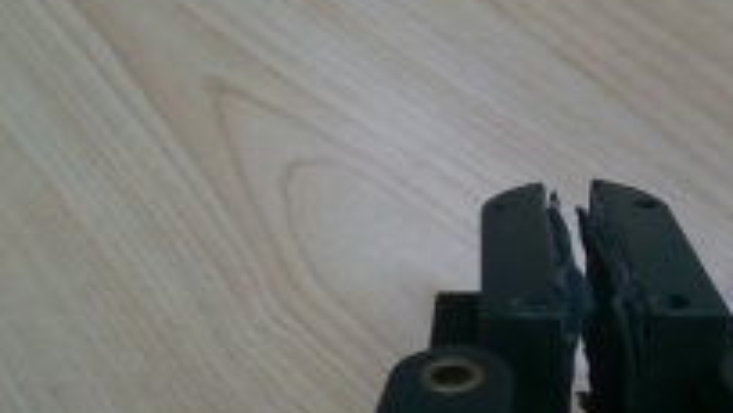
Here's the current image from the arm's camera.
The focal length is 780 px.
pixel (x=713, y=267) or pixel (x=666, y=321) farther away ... Pixel (x=713, y=267)
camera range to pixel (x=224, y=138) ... 6.9 inches
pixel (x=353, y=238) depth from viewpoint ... 6.1 inches
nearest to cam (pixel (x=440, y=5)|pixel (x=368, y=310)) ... Pixel (x=368, y=310)
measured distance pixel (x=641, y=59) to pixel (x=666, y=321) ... 4.0 inches
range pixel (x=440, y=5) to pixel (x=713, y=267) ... 3.4 inches
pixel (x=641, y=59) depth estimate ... 6.2 inches
